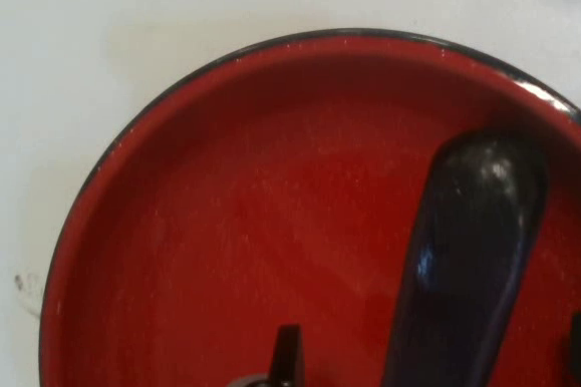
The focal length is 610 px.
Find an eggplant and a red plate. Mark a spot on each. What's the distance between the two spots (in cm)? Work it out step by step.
Eggplant: pixel (473, 265), depth ≈ 19.2 cm
Red plate: pixel (200, 246), depth ≈ 25.6 cm
Offset across the image ≈ 9.9 cm
Depth offset = 25.6 - 19.2 = 6.4 cm
Distance = sqrt(offset across the image^2 + depth offset^2) = sqrt(9.9^2 + 6.4^2) = 11.8 cm
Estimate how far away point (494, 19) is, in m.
0.224
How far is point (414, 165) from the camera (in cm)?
23.0
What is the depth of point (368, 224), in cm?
23.7
